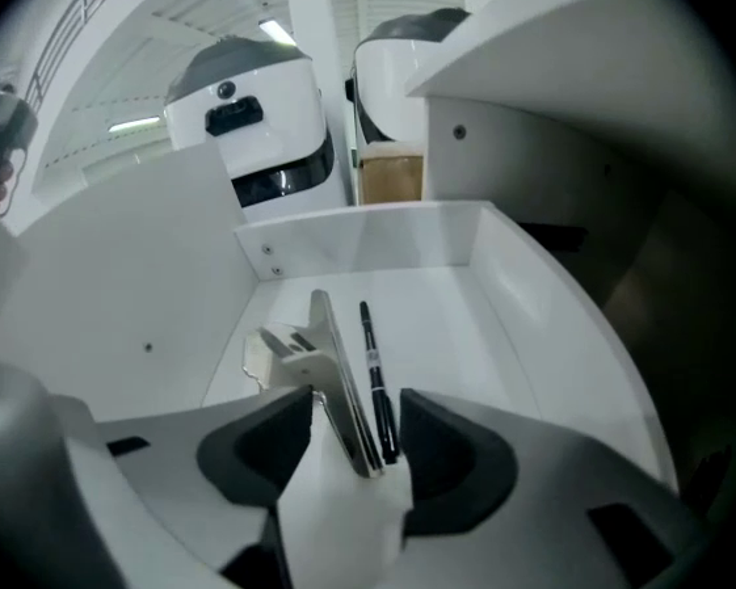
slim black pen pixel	x=373, y=360
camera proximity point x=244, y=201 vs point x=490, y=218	Point x=490, y=218
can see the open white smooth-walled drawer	YES
